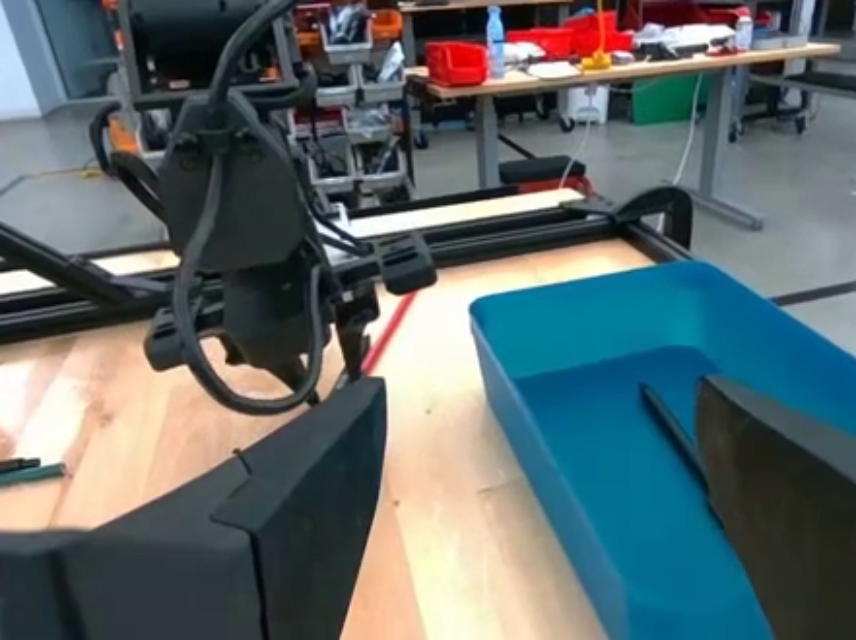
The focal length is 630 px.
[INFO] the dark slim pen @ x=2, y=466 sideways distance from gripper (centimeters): 31.0 left
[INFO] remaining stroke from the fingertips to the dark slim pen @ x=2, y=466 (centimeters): 23.0
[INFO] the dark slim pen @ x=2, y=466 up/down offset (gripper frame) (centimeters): 18.3 down
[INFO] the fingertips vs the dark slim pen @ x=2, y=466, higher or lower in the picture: higher
